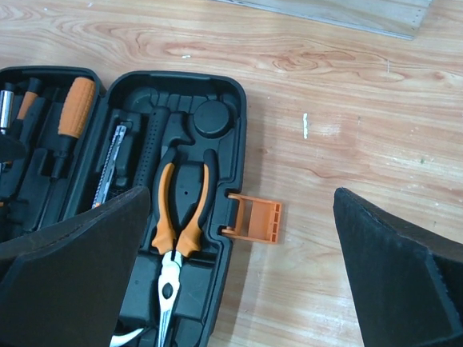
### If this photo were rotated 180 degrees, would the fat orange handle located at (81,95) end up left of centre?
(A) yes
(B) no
B

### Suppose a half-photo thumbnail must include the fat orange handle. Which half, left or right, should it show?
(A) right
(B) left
B

